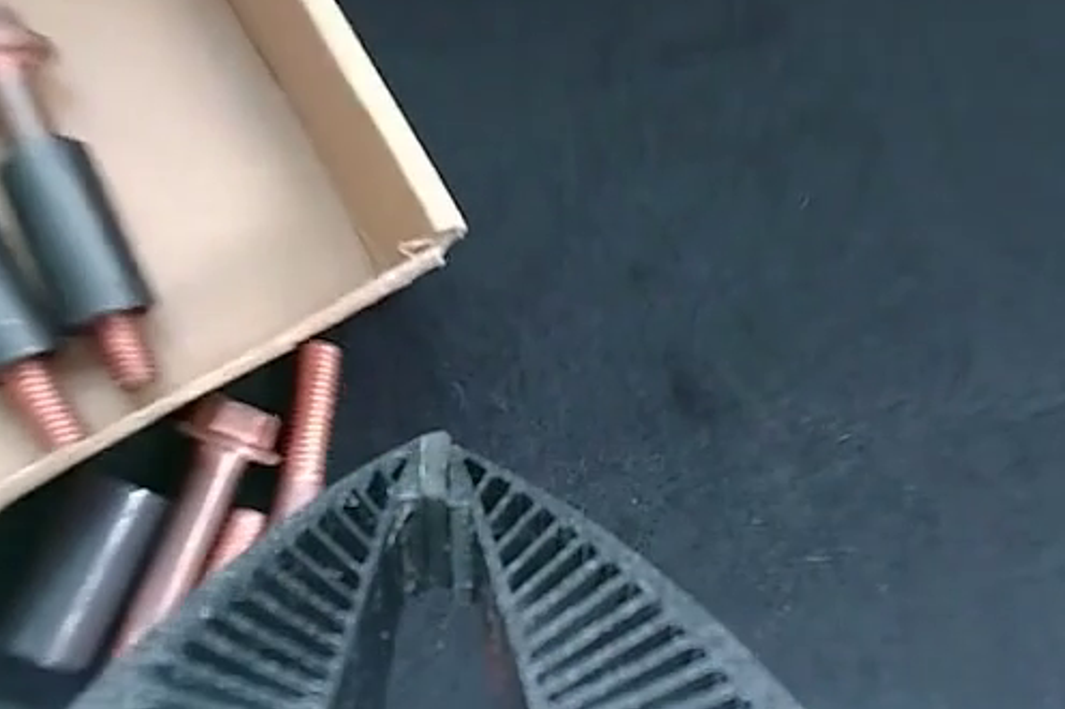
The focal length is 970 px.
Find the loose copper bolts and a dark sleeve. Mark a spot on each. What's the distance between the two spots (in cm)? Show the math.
Loose copper bolts: pixel (239, 467), depth ≈ 17.0 cm
Dark sleeve: pixel (78, 574), depth ≈ 15.7 cm
Difference across the image ≈ 2.7 cm
Depth difference = 17.0 − 15.7 = 1.3 cm
Total distance = √(difference across the image² + depth difference²) = √(2.7² + 1.3²) = 3.0 cm
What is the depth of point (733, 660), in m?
0.090
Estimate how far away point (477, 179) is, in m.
0.194
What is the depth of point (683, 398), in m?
0.199
